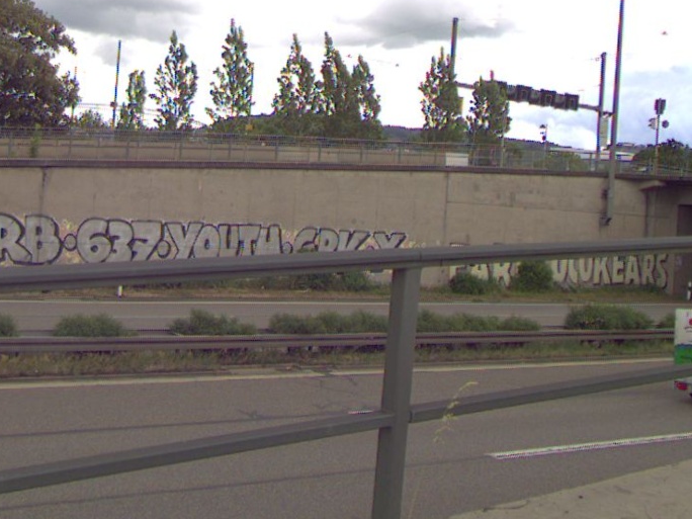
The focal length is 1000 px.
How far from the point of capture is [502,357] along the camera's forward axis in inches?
1112

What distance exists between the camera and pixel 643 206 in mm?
62985

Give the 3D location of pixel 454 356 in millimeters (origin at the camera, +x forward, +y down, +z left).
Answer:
(27617, 2377, -2707)

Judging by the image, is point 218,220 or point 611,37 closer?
point 218,220

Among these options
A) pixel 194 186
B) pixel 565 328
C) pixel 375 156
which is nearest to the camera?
pixel 565 328

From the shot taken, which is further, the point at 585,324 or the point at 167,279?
the point at 167,279

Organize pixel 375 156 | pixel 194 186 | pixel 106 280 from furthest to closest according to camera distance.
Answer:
pixel 375 156
pixel 194 186
pixel 106 280

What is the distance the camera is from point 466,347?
94.0 ft

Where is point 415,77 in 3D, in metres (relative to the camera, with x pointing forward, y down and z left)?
(66.66, -11.45, -4.39)

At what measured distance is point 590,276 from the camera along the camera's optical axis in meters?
59.6

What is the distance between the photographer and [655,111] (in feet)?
203

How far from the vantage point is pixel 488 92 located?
229ft

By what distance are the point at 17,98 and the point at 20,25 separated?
344 centimetres

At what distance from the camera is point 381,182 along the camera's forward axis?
47.8 meters

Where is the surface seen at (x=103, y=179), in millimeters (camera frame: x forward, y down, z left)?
(37377, -2863, 9233)

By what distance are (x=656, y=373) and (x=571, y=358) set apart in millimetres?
4728

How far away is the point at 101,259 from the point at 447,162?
1996cm

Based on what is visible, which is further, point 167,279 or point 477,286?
point 477,286

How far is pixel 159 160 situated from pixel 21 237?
259 inches

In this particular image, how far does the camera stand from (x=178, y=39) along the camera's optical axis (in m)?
60.1

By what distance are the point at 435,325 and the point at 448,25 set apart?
51346 mm

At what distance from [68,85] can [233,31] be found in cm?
1240

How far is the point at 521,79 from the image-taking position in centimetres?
8238
